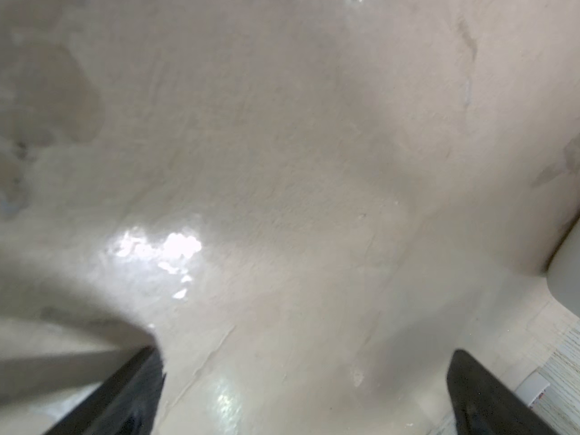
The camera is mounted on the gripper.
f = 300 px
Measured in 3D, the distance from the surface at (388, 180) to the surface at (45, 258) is 4 inches.
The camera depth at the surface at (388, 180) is 4 inches.
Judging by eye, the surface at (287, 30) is 3 inches from the camera.
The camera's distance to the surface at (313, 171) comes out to 4 inches.
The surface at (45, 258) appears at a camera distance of 3 inches.
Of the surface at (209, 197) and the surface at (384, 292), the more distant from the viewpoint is the surface at (384, 292).
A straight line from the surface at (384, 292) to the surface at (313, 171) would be 3 inches long.
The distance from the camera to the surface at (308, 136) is 3 inches.
